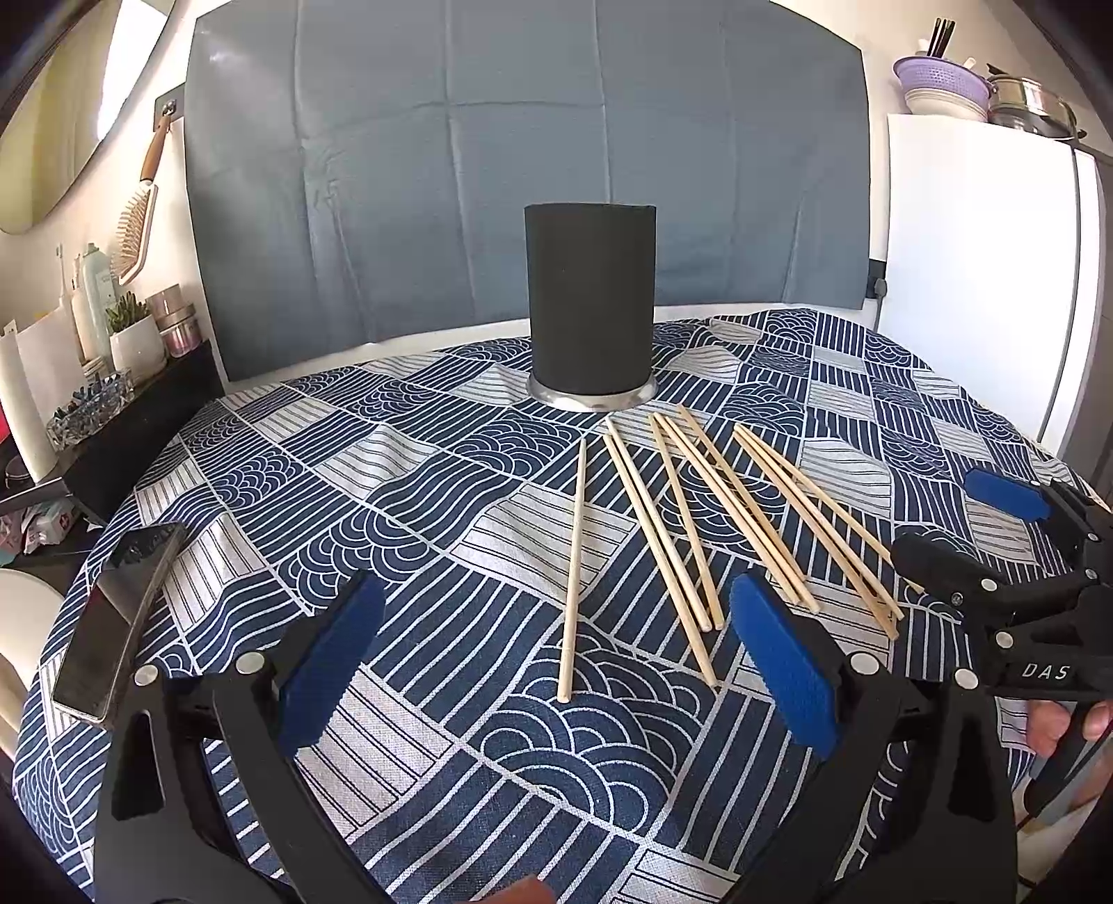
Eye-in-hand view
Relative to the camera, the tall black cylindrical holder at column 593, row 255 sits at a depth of 0.288 metres.
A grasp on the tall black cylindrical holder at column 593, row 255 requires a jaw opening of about 0.100 metres.
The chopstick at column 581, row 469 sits 0.270 metres from the camera.
